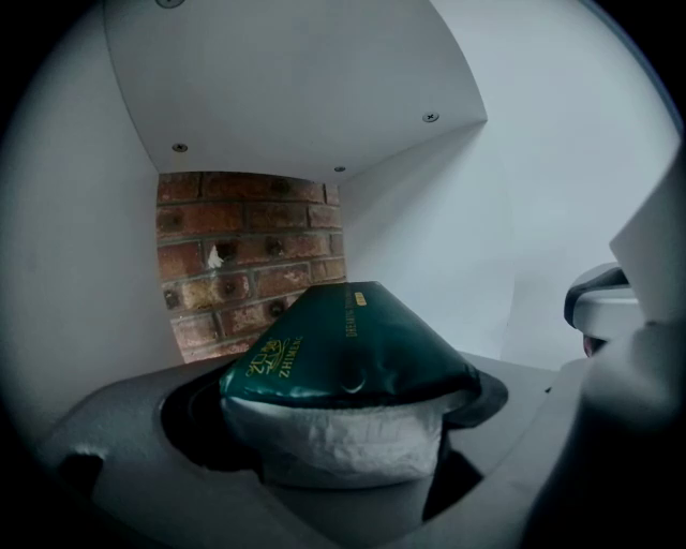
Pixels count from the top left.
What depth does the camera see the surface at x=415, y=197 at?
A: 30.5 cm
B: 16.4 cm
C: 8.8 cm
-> B
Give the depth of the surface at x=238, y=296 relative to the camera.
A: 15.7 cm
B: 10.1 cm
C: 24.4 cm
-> C
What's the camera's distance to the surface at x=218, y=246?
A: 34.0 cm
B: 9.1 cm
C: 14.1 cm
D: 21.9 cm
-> D
